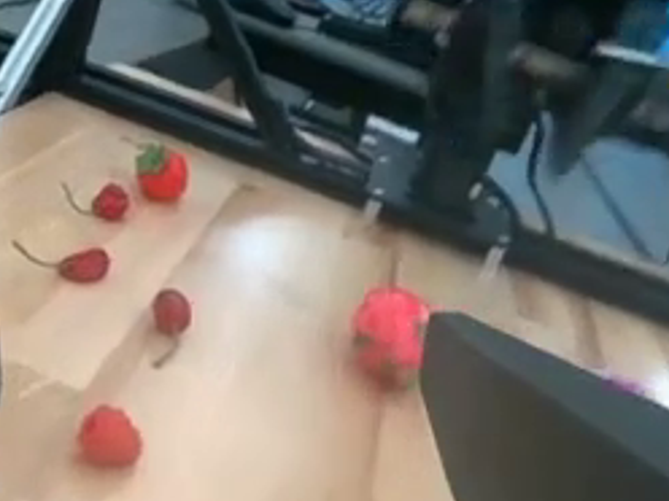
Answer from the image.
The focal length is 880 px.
Which has the lower depth value, point (478, 276) or point (330, 316)? Format: JSON
=> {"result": "point (330, 316)"}
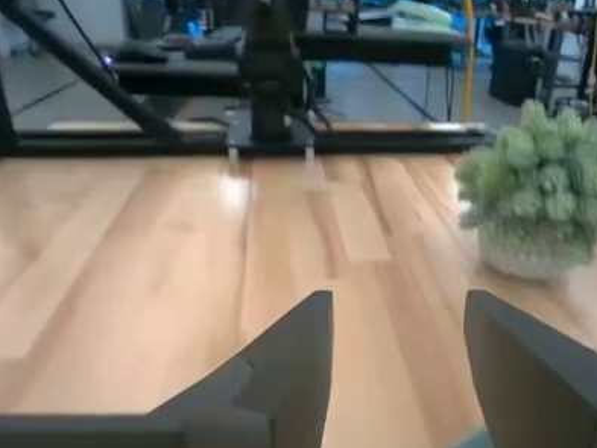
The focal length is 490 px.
Which has the lower depth value, point (119, 172) or point (512, 286)? Format: JSON
=> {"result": "point (512, 286)"}
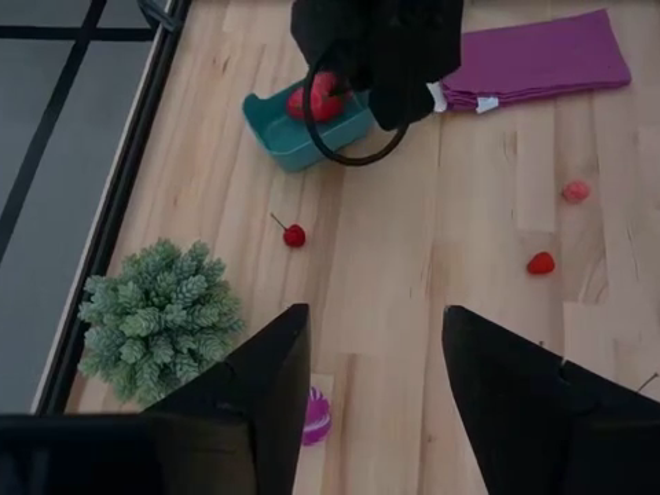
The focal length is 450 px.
Which has the lower depth value, point (497, 153) or point (354, 448)? Format: JSON
=> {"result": "point (354, 448)"}
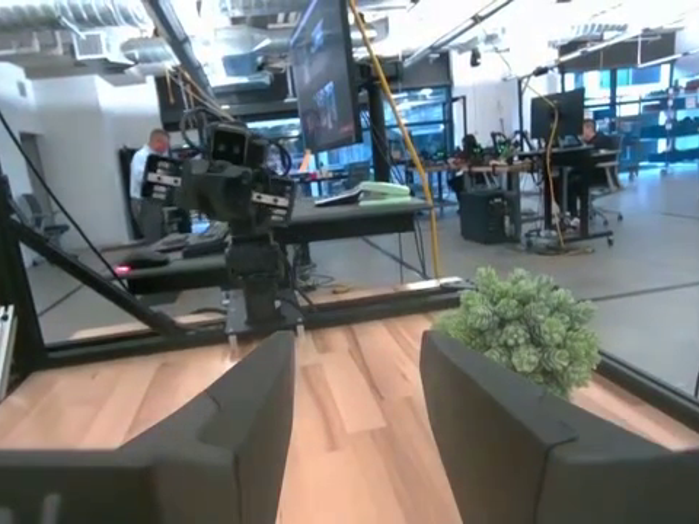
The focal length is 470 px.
Which has the lower depth value, point (181, 203) or point (18, 232)? Format: JSON
=> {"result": "point (181, 203)"}
